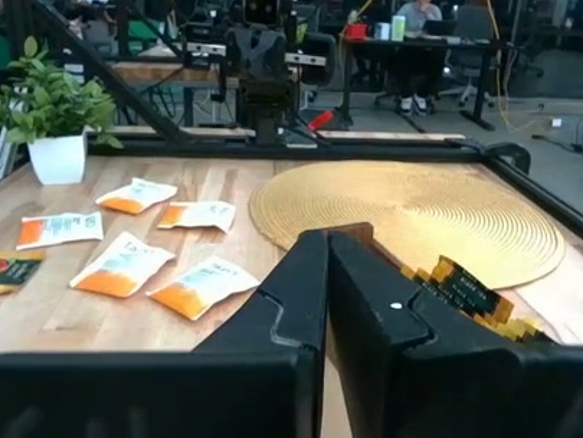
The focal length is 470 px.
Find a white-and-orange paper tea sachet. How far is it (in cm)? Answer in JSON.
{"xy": [184, 213], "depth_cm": 54.9}
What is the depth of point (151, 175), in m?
0.67
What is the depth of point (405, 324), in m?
0.06
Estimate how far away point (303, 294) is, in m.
0.07
